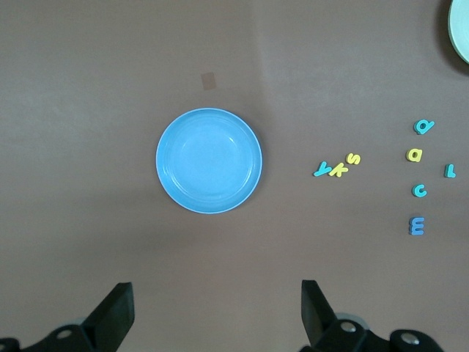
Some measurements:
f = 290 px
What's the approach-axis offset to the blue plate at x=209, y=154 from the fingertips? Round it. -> 0.39 m.
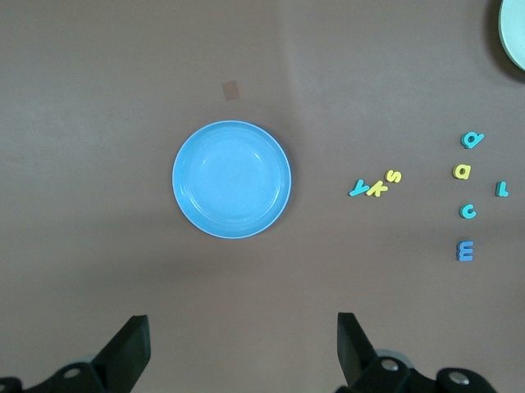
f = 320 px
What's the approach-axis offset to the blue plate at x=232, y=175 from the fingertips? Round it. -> 0.39 m.
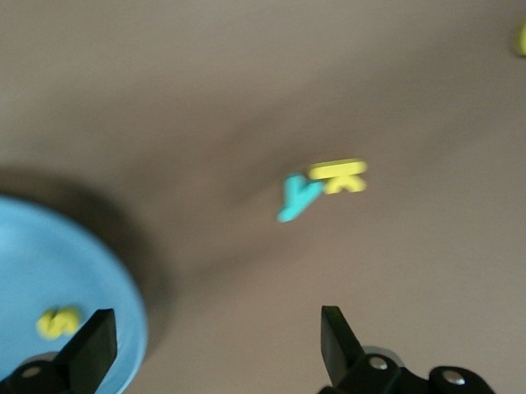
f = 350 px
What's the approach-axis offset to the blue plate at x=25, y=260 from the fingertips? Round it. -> 0.06 m.
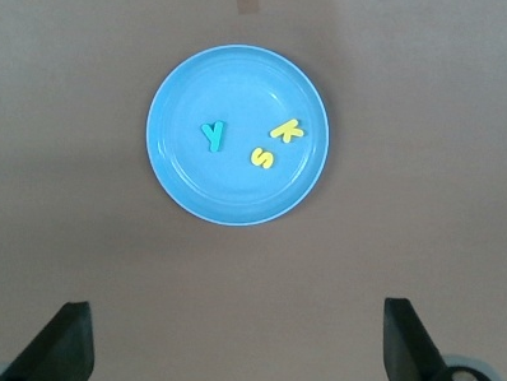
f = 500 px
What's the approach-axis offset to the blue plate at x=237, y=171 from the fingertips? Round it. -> 0.39 m.
